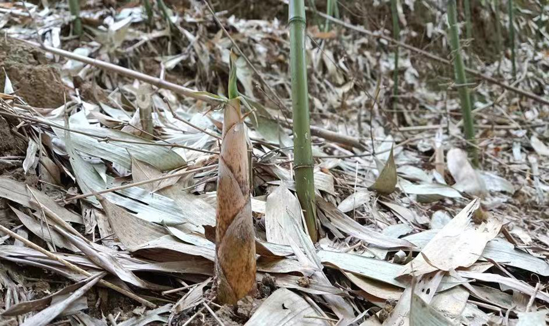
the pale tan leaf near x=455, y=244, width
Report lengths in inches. Close to 2.3in.
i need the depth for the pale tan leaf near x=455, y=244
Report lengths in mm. Somewhere near 695mm.
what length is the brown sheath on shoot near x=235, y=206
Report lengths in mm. It comes to about 250mm.
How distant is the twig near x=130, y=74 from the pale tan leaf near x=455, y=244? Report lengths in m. My estimate is 0.587m.
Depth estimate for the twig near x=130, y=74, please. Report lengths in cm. 93.4cm.
